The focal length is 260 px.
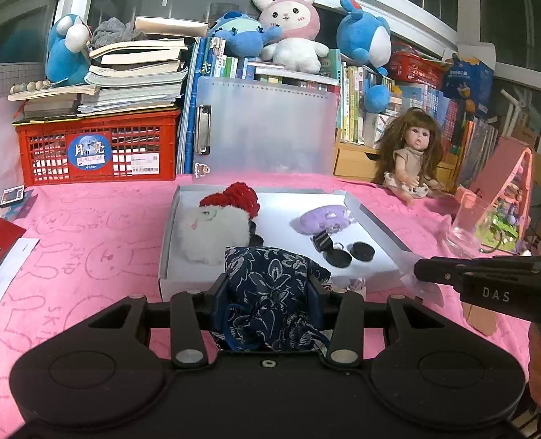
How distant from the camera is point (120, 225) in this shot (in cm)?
33.6

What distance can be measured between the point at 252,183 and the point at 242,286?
40.7 cm

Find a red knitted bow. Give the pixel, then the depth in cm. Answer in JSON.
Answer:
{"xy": [241, 199], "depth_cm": 36.3}

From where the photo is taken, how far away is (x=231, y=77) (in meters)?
0.473

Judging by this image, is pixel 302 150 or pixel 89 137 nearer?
pixel 89 137

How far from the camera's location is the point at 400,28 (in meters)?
0.661

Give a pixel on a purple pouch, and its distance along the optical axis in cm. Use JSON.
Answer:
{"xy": [324, 218], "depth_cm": 35.4}

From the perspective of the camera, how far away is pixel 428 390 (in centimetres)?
4.2

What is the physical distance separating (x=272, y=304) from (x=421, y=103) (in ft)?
2.552

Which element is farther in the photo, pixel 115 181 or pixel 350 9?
pixel 350 9

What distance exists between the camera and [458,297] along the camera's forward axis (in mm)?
282

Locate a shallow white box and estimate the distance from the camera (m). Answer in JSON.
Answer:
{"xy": [167, 241], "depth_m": 0.280}

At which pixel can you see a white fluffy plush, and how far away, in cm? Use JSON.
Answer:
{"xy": [213, 230], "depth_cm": 29.4}

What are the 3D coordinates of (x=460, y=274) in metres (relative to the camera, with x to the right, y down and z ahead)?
(0.128, 0.038, 0.141)

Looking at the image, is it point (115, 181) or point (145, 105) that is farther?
point (115, 181)

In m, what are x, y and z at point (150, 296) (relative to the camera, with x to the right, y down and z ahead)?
(-0.119, 0.077, 0.235)

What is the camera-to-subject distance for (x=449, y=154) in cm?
74.8

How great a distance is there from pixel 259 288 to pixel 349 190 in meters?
0.500

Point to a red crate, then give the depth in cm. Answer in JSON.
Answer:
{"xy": [96, 149], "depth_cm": 44.0}

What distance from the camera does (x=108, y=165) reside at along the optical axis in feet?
1.518

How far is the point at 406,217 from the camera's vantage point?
0.498 meters

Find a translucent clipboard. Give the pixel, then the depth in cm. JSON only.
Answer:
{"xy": [266, 128], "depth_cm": 53.9}

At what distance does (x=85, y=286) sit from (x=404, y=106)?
80.3 cm
